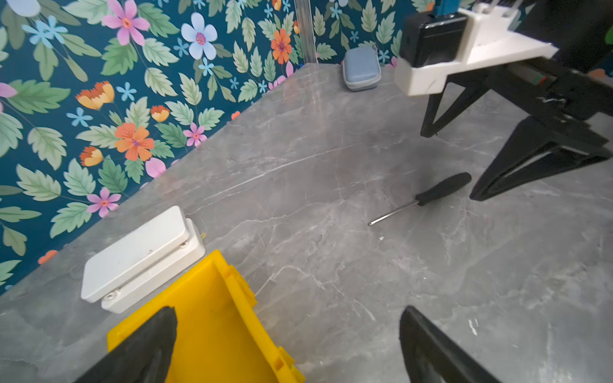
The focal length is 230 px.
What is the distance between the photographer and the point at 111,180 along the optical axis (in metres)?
0.456

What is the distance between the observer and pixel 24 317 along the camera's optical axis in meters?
0.316

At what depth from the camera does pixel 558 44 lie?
0.166m

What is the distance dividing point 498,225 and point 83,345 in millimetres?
537

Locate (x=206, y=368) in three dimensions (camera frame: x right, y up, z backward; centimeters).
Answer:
(-10.6, -17.3, -23.2)

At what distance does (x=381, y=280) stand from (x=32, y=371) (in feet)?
1.471

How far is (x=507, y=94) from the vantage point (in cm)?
18.1

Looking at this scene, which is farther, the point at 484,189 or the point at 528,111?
the point at 484,189

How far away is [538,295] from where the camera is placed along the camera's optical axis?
0.770 ft

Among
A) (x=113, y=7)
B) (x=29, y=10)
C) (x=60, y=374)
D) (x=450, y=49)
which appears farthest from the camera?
(x=113, y=7)

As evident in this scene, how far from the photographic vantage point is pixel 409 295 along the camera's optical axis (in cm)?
25.1

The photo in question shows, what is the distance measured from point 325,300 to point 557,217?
0.910 ft

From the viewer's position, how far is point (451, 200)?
0.320m

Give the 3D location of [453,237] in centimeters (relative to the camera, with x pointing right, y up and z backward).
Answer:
(17.4, -5.1, -28.6)

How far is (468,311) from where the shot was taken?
0.234m

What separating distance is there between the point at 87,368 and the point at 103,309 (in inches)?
2.67

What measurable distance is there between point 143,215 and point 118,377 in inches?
17.57

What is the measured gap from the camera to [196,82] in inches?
20.63

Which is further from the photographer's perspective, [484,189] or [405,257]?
[405,257]

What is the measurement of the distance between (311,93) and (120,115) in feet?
1.455

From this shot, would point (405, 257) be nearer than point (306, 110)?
Yes

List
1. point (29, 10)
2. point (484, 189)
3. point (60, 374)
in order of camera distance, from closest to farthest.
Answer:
point (484, 189) < point (60, 374) < point (29, 10)

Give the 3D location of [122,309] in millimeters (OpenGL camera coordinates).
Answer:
(-253, -151, -293)
